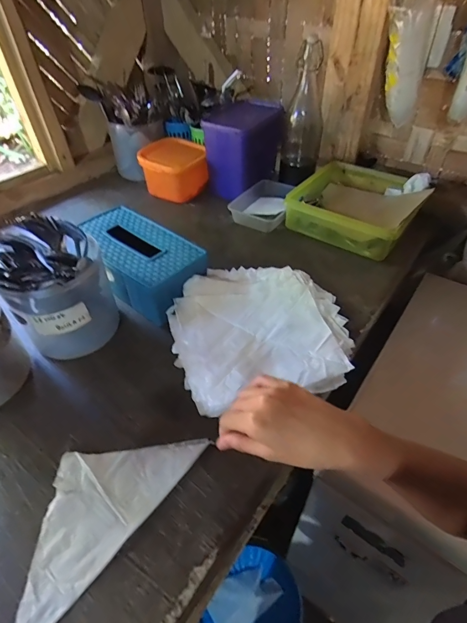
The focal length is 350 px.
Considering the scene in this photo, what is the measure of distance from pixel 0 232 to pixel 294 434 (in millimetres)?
442

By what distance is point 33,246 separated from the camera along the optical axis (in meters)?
0.48

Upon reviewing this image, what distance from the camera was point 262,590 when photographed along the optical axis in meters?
0.90

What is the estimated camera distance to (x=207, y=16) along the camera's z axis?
940mm

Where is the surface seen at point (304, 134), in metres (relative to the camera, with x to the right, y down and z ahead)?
(0.160, -0.397, 0.785)

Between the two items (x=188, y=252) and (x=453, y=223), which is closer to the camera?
(x=188, y=252)

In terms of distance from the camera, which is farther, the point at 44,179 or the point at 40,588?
the point at 44,179

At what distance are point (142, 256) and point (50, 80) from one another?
0.63 meters

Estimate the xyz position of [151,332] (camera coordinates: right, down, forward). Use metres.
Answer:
(-0.128, 0.033, 0.547)

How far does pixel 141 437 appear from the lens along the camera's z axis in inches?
17.26

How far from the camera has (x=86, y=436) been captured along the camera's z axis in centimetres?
43.7

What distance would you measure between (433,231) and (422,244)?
4.1 centimetres

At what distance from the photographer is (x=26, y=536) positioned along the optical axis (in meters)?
0.36

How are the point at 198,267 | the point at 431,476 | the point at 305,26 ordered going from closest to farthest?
the point at 431,476
the point at 198,267
the point at 305,26

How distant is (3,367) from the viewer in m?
0.45

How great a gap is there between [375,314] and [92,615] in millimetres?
522

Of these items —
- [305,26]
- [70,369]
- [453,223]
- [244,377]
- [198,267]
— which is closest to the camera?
[244,377]

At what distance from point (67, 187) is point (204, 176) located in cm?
35.6

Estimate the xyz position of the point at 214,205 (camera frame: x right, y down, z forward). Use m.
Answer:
(-0.045, -0.252, 0.830)

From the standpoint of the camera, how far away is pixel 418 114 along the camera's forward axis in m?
0.79

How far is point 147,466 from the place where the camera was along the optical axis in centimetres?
40.7

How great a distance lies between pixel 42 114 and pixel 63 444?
2.423 feet

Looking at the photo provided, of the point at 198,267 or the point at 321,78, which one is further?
the point at 321,78
